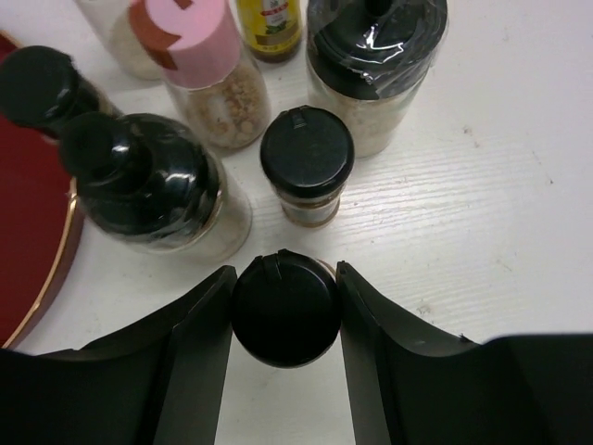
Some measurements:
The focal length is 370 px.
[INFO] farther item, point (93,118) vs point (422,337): Point (93,118)
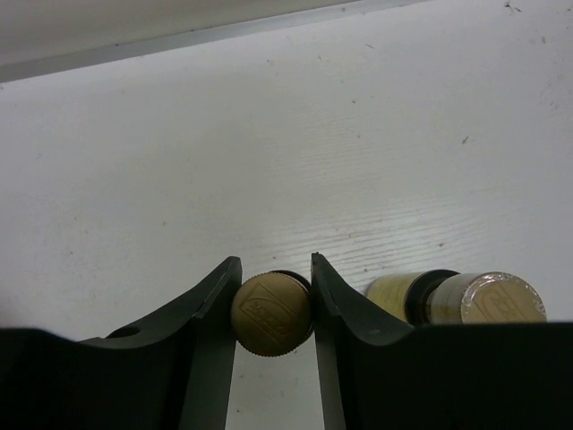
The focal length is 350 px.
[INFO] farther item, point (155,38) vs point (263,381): Point (155,38)
